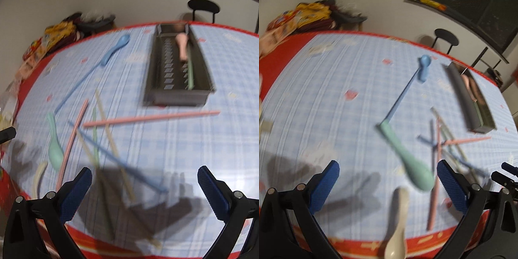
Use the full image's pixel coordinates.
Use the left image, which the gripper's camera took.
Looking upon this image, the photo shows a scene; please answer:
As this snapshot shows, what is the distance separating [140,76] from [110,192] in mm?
217

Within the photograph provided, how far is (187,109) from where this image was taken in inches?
7.32

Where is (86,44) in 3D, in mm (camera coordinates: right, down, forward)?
(-188, -345, 438)

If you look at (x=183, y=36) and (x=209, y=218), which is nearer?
(x=209, y=218)

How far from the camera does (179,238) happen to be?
0.370 ft

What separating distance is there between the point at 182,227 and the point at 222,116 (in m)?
0.17

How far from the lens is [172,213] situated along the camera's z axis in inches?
5.20

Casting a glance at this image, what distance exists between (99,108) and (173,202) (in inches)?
7.86

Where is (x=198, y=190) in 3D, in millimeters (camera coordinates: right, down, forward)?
(83, 78, 134)

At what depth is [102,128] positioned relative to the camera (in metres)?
0.22

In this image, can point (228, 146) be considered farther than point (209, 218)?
Yes

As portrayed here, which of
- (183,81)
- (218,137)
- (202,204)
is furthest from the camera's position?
(183,81)

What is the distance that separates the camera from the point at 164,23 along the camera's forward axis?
27.4 centimetres

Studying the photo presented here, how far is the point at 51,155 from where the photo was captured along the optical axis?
211mm

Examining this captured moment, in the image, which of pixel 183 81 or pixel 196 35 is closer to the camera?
pixel 183 81

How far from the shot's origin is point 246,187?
0.11 m

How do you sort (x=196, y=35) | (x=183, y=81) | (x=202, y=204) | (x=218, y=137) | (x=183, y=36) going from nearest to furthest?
1. (x=202, y=204)
2. (x=218, y=137)
3. (x=183, y=81)
4. (x=183, y=36)
5. (x=196, y=35)

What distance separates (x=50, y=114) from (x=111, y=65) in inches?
7.44

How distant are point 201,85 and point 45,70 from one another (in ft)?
2.07

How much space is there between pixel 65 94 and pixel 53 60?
1.219 feet

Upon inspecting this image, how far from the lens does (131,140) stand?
19.3cm

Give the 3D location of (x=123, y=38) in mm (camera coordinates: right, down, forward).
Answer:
(-27, -274, 324)

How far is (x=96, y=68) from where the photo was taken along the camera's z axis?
0.31 metres
